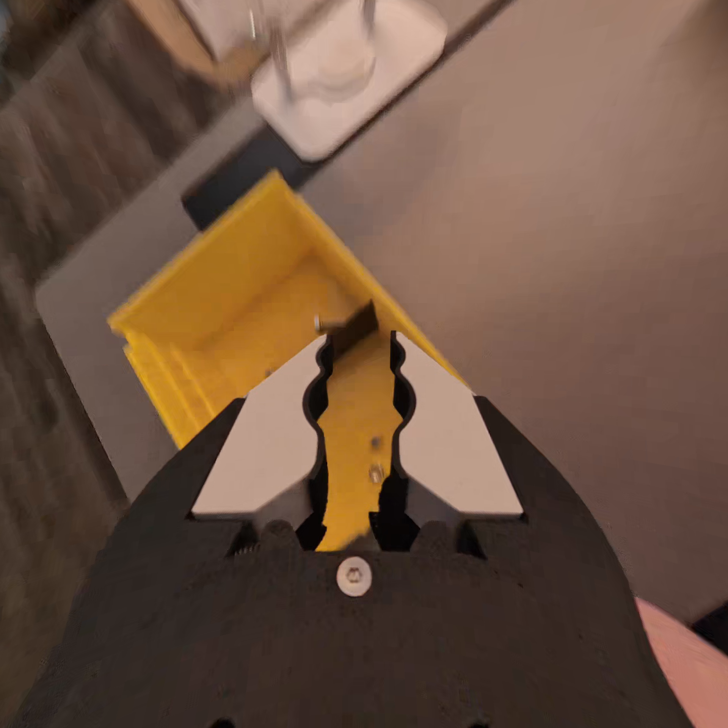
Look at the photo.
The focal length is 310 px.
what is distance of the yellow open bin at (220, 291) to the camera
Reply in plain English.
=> 332 mm from the camera.
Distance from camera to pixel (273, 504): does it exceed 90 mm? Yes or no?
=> No
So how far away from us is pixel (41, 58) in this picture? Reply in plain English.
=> The camera is 1725 mm from pixel (41, 58).
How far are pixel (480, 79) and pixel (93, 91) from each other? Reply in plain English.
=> Straight line: 2258 mm.
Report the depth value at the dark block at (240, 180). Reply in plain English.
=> 406 mm, roughly.
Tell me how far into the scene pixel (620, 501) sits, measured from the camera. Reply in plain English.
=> Depth: 272 mm.
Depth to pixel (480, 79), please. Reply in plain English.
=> I'd estimate 354 mm.
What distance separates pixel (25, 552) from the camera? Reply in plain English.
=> It's about 1310 mm away.
